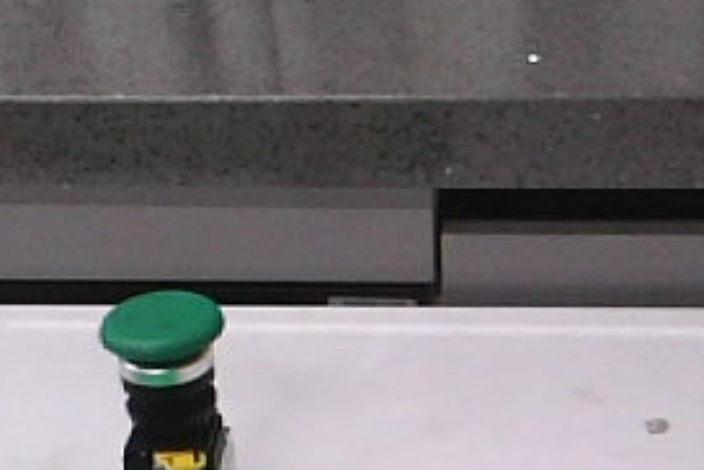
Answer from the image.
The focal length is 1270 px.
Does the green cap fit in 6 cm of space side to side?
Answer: Yes
